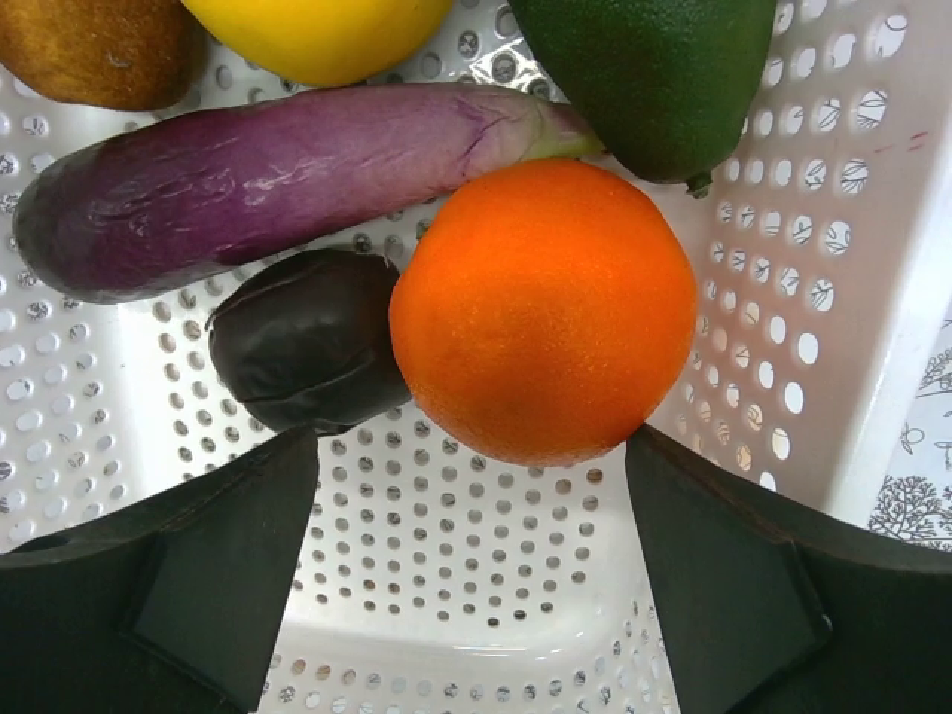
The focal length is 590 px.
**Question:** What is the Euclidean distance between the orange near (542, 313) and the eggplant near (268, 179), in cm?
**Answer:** Approximately 8.0 cm.

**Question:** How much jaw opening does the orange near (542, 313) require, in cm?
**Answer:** 6.5 cm or so.

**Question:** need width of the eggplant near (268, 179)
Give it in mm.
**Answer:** 36 mm wide.

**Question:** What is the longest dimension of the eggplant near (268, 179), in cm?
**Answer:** Maybe 14.6 cm.

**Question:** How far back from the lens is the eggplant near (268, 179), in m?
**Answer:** The eggplant near (268, 179) sits about 0.145 m away.

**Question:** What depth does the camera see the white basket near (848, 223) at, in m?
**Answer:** The depth is 0.110 m.

